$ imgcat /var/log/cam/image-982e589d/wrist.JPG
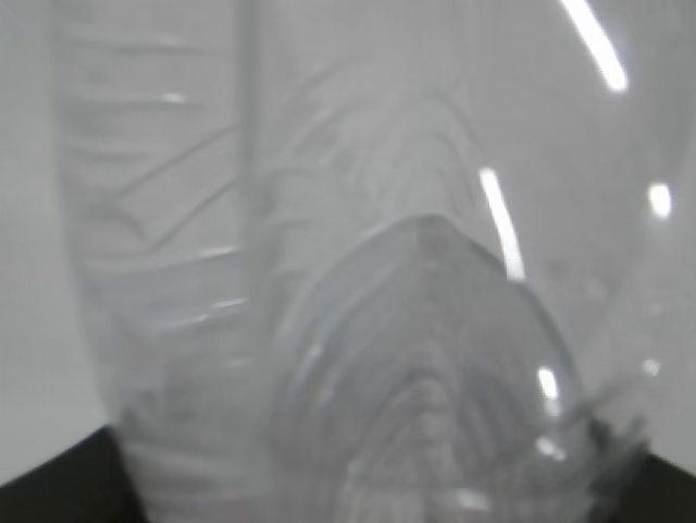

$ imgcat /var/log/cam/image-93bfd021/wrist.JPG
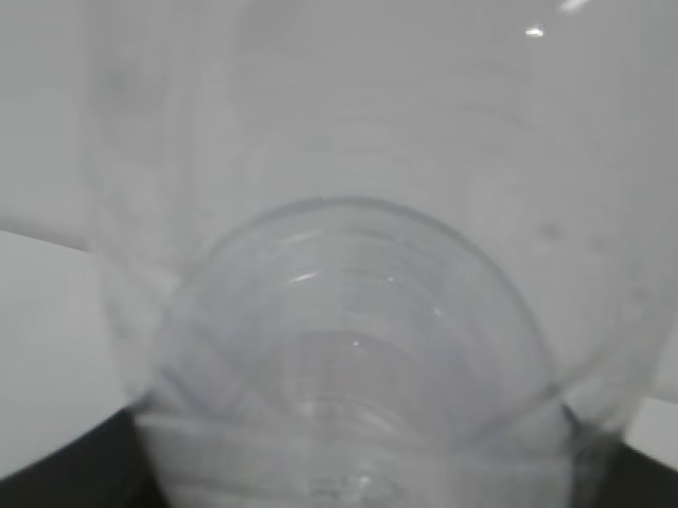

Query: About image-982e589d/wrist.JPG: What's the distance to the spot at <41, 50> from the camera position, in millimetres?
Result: 338 millimetres, roughly.
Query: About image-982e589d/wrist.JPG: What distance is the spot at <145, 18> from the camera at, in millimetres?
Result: Close to 400 millimetres.
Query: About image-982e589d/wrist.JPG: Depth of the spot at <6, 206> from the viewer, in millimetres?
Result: 334 millimetres.
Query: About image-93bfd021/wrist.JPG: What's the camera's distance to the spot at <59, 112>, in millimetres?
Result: Looks like 424 millimetres.
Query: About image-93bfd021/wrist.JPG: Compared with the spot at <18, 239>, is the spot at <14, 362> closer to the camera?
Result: yes
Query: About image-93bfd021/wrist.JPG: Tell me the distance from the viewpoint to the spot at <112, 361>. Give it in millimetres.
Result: Approximately 390 millimetres.
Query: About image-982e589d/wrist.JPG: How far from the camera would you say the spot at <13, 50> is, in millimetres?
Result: Maybe 321 millimetres.
